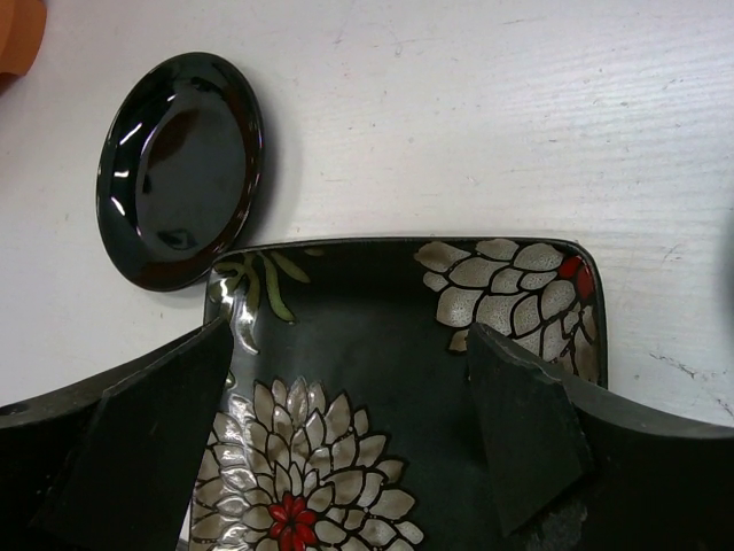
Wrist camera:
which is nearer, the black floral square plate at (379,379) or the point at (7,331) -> the black floral square plate at (379,379)
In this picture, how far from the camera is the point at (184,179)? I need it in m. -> approximately 0.288 m
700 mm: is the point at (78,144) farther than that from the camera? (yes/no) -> no
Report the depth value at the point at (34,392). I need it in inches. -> approximately 14.4 in
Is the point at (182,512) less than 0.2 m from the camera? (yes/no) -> yes
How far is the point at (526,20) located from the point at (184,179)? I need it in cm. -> approximately 21.6 cm
